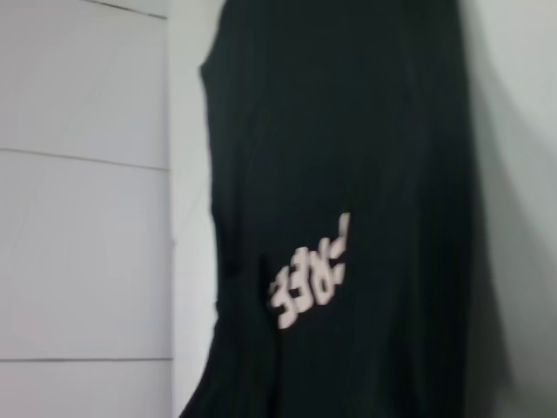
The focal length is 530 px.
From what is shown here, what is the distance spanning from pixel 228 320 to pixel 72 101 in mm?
711

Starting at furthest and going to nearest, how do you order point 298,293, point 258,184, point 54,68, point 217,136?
point 54,68 → point 217,136 → point 258,184 → point 298,293

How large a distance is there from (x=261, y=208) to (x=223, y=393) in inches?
8.01

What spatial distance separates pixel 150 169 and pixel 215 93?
360 millimetres

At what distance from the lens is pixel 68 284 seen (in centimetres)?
96.7

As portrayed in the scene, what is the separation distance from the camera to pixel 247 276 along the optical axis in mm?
576

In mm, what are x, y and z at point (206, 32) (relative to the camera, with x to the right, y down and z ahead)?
(-129, -302, 897)

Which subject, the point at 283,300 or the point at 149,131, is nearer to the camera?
the point at 283,300

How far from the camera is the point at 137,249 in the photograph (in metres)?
1.040

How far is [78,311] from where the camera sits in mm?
957

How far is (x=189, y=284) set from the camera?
89.2 cm

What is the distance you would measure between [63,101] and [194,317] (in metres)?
0.565

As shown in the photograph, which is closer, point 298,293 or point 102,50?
point 298,293

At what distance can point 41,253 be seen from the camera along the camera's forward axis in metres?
0.968

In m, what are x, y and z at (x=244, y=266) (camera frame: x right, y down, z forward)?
(-0.044, 0.061, 0.591)

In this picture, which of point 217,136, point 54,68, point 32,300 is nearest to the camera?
point 217,136

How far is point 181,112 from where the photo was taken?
1.054m

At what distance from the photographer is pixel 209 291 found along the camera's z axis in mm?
767

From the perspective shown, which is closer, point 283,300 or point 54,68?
point 283,300

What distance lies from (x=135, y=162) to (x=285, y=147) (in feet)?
2.167

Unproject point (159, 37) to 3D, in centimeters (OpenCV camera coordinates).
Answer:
(-29.1, -41.2, 125.5)

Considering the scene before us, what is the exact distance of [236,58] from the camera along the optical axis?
0.722 m

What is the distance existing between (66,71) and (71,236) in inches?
14.45
